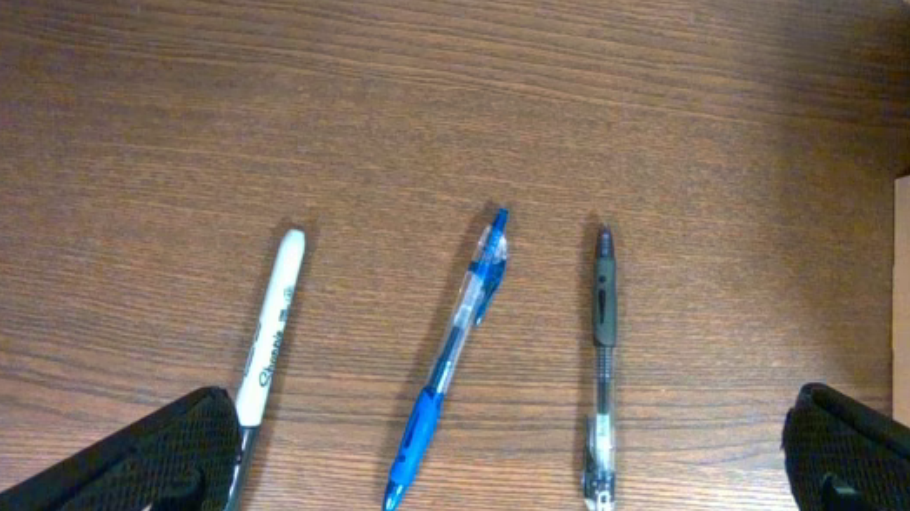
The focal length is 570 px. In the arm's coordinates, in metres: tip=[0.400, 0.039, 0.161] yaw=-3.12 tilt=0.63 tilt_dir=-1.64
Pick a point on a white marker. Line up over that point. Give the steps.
White marker: at (267, 346)
Going straight down, the gripper lands at: (494, 350)
Error right in the picture ≈ -0.099 m
Error up in the picture ≈ 0.002 m
Picture right, in the arm's axes = (cos(yaw), sin(yaw)) = (cos(-3.12), sin(-3.12)) = (-1.000, -0.022)
Picture up, in the arm's axes = (-sin(yaw), cos(yaw)) = (0.022, -1.000)
Move = error right × picture right + error up × picture up = -0.099 × (-1.000, -0.022) + 0.002 × (0.022, -1.000) = (0.099, 0.000) m
New position = tip + move = (0.400, 0.039) + (0.099, 0.000) = (0.499, 0.039) m
Distance to move = √(0.099² + 0.000²) = 0.099 m
Lined up already (within 0.02 m)? 0.099 ≥ 0.02, so no
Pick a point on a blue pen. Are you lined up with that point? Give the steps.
Blue pen: at (491, 256)
Going straight down, the gripper lands at: (494, 350)
Error right in the picture ≈ -0.002 m
Error up in the picture ≈ 0.043 m
Picture right, in the arm's axes = (cos(yaw), sin(yaw)) = (cos(-3.12), sin(-3.12)) = (-1.000, -0.022)
Picture up, in the arm's axes = (-sin(yaw), cos(yaw)) = (0.022, -1.000)
Move = error right × picture right + error up × picture up = -0.002 × (-1.000, -0.022) + 0.043 × (0.022, -1.000) = (0.003, -0.043) m
New position = tip + move = (0.400, 0.039) + (0.003, -0.043) = (0.403, -0.004) m
Distance to move = √(0.003² + (-0.043)²) = 0.043 m
Lined up (within 0.02 m)? 0.043 ≥ 0.02, so no
